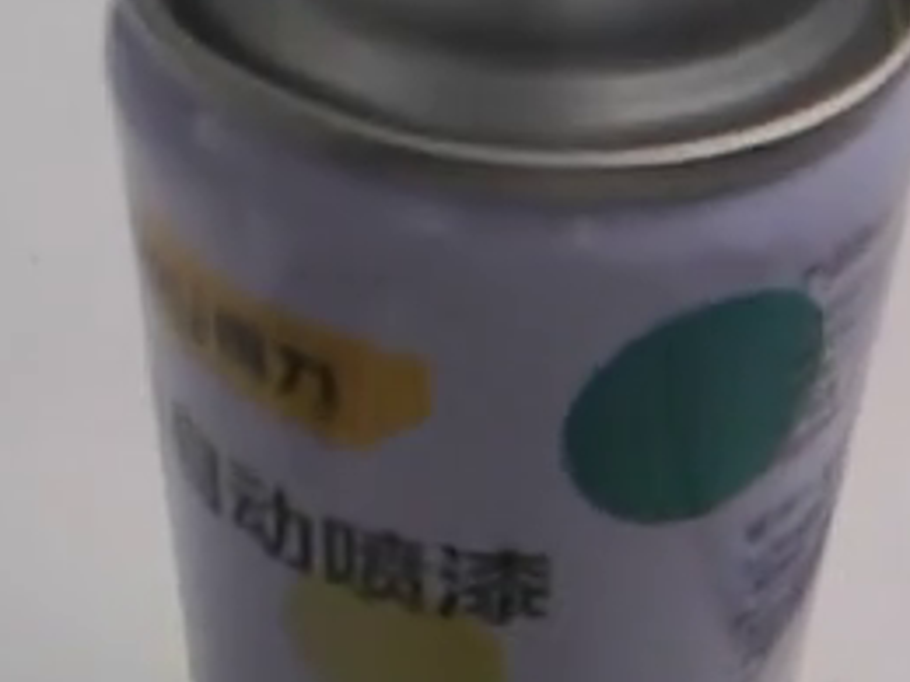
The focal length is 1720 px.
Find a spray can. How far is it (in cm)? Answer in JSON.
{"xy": [519, 40], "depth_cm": 10.5}
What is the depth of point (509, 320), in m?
0.108
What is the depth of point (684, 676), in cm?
13.6
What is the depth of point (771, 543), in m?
0.133
